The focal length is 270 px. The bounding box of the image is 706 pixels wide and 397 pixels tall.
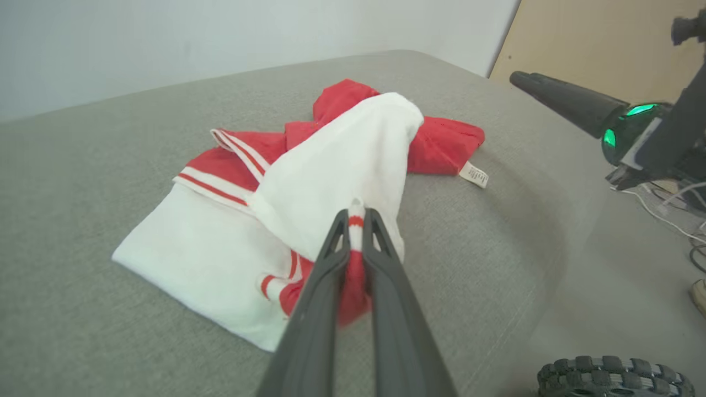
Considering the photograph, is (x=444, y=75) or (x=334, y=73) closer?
(x=334, y=73)

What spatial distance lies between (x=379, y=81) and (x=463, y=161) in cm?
21.1

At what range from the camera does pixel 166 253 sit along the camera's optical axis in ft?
0.565

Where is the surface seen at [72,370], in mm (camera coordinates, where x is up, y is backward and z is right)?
(-83, -129, -147)

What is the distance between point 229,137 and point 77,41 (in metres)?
0.426

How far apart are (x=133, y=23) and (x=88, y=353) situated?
0.530 meters

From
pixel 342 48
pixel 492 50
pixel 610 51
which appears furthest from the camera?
pixel 492 50

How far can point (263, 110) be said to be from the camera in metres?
0.311

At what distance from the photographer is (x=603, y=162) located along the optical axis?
0.363 metres

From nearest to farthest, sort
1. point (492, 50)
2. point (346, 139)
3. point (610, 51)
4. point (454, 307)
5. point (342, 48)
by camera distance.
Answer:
point (346, 139) < point (454, 307) < point (342, 48) < point (610, 51) < point (492, 50)

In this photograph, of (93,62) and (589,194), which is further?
(93,62)

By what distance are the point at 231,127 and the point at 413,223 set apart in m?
0.210

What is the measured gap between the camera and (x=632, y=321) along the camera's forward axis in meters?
0.523

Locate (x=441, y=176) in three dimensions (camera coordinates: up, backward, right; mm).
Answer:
(36, -281, 92)

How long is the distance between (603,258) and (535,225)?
1.802ft

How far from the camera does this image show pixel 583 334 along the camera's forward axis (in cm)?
50.2

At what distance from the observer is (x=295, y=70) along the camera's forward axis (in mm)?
419

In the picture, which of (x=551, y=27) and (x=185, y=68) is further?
(x=551, y=27)

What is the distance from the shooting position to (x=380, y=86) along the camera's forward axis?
1.323 feet

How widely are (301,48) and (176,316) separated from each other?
65.9 centimetres

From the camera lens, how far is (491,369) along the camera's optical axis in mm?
174

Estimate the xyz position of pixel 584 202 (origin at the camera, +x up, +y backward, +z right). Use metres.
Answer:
(0.011, -0.303, 0.269)

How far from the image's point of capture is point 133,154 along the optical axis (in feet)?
0.765
